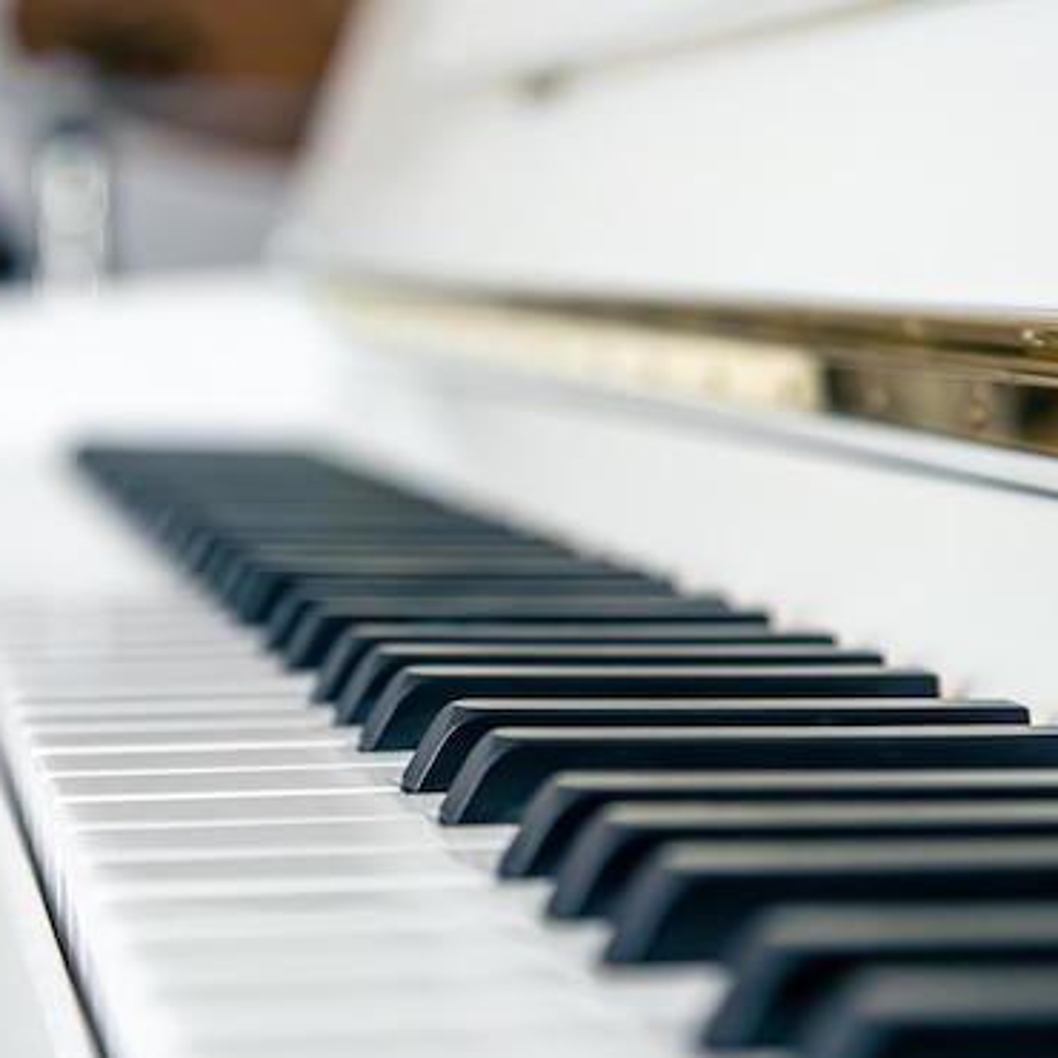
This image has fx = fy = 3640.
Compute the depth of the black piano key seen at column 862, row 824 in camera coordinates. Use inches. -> About 16.1 inches.
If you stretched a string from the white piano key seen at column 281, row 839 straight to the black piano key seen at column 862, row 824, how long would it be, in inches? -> 3.0 inches
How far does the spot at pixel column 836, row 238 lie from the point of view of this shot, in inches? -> Roughly 23.0 inches.
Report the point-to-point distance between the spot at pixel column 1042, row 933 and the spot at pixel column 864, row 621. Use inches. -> That's roughly 7.7 inches.
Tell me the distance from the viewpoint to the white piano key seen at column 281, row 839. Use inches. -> I'd estimate 17.5 inches.
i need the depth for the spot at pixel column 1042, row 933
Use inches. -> The depth is 14.5 inches.
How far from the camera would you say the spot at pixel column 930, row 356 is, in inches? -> I'd estimate 20.9 inches.
